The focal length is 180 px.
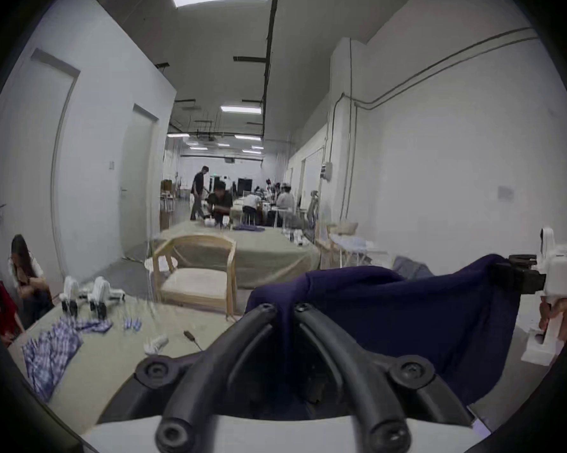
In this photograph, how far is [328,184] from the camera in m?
3.96

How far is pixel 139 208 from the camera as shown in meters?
2.51

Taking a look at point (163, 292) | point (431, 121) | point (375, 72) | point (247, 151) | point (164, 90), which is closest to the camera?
point (163, 292)

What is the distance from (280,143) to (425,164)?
19.705 feet

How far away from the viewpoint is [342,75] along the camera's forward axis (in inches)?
121.68

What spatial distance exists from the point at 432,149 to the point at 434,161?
0.17 meters

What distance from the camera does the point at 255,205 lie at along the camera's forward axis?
462.8 cm

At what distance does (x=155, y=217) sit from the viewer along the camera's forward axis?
303.4 cm

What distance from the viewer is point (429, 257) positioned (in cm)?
181.1

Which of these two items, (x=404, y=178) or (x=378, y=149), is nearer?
(x=404, y=178)

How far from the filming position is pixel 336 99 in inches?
137.28

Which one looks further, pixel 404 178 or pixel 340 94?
pixel 340 94

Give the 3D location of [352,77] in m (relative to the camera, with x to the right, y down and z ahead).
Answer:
(1.556, -3.355, 2.971)

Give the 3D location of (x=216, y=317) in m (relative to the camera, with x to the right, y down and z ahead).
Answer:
(-0.356, 0.482, 0.843)

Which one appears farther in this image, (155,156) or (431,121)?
(155,156)

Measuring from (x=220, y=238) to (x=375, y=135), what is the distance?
3.47m

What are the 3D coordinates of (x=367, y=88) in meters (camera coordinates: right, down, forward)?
(1.912, -3.142, 3.029)

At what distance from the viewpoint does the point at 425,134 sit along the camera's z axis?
1.80 meters

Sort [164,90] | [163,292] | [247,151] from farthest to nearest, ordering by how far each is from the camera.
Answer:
1. [247,151]
2. [164,90]
3. [163,292]

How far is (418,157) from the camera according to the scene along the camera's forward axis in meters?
2.02

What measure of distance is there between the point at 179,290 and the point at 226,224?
185.5cm

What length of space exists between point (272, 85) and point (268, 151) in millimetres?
2657

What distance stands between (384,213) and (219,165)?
20.028 ft
